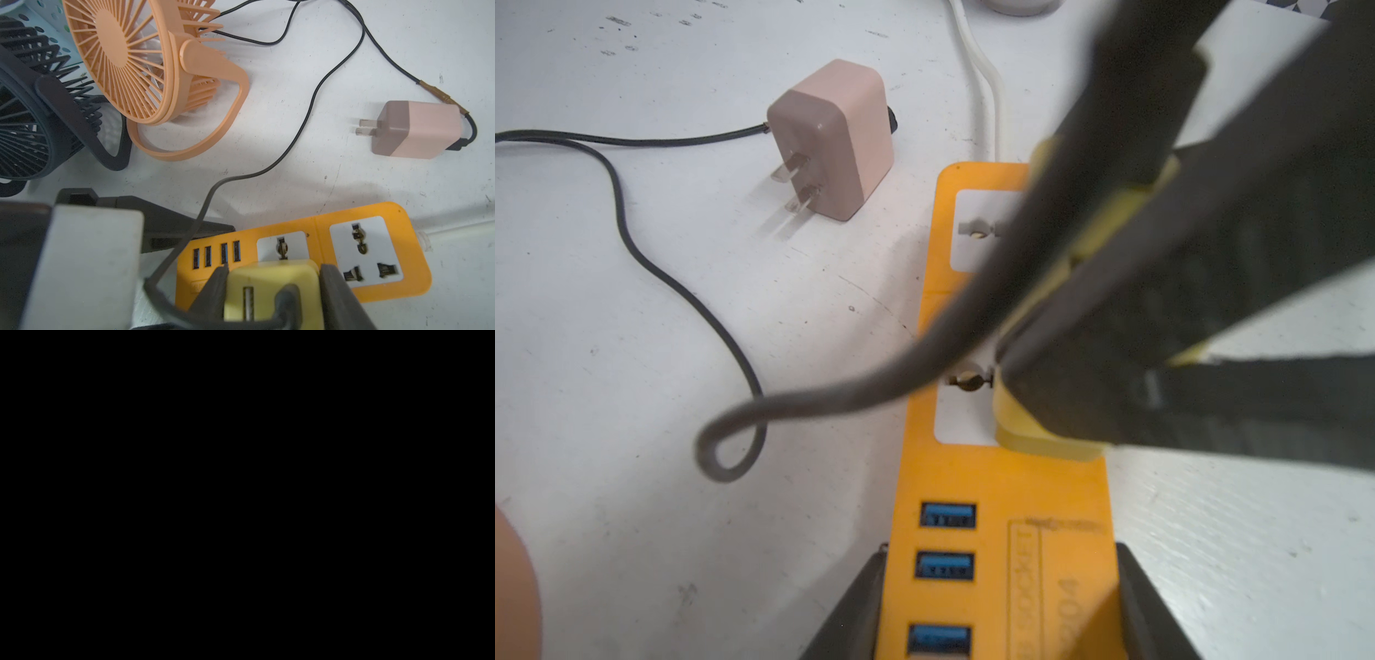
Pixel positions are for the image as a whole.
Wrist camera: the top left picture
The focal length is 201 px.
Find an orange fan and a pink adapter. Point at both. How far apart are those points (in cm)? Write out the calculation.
Orange fan: pixel (124, 47), depth ≈ 15.3 cm
Pink adapter: pixel (421, 130), depth ≈ 14.3 cm
Gap in the image plane ≈ 22.5 cm
Depth gap = 15.3 − 14.3 = 1.0 cm
Total distance = √(gap in the image plane² + depth gap²) = √(22.5² + 1.0²) = 22.5 cm
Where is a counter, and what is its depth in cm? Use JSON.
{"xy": [302, 169], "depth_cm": 18.0}
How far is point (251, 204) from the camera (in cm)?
17.8
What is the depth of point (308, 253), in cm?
13.0
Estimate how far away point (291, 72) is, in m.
0.221
